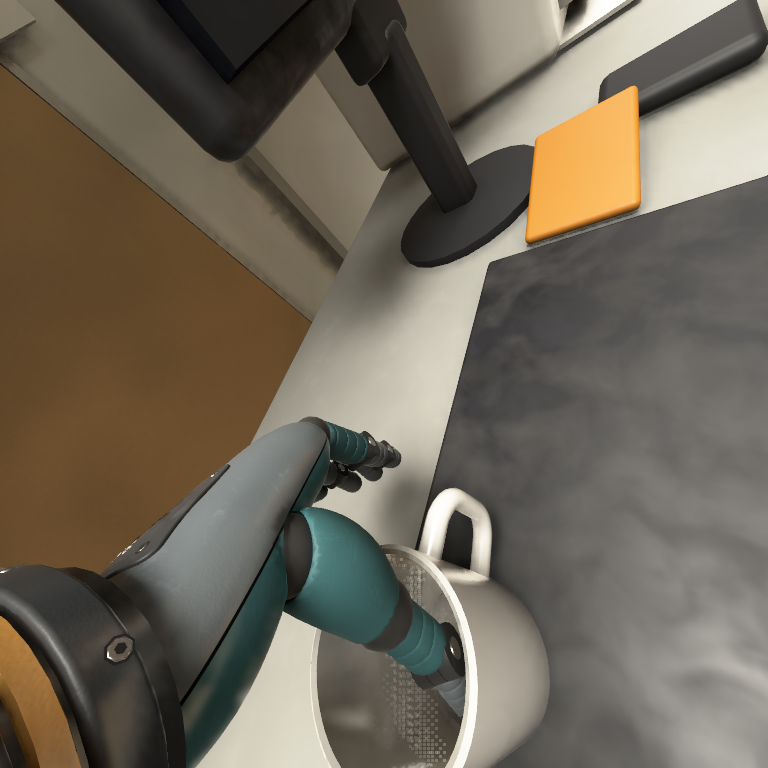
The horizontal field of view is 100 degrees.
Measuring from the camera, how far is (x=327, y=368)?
491 millimetres

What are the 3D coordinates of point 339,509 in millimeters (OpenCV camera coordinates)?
(-46, 129, 329)

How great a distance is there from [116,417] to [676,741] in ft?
3.230

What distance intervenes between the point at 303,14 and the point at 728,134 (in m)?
0.366

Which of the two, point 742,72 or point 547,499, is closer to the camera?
point 547,499

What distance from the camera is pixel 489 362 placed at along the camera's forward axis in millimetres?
288

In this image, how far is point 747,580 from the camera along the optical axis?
0.460ft

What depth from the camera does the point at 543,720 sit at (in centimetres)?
15.6

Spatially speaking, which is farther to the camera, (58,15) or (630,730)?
(58,15)

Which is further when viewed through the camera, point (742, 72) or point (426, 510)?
point (742, 72)

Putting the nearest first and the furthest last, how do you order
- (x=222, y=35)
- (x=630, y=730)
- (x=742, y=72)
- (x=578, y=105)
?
(x=630, y=730) < (x=222, y=35) < (x=742, y=72) < (x=578, y=105)

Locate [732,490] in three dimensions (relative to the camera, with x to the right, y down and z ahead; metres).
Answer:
(0.171, 0.052, 0.157)

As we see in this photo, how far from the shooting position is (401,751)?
135 mm

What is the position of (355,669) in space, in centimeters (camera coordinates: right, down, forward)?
(-1.4, 13.8, 15.4)

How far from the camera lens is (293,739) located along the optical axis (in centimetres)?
24.0

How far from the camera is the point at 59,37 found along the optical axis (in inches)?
31.48

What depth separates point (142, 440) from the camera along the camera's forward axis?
793 mm

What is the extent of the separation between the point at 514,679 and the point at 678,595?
3.61 inches

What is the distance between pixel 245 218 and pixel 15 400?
2.716 feet

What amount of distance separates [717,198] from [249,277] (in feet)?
3.427

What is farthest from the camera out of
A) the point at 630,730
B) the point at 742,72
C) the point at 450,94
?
the point at 450,94

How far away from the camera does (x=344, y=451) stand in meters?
0.156

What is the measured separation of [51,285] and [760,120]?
3.644 ft
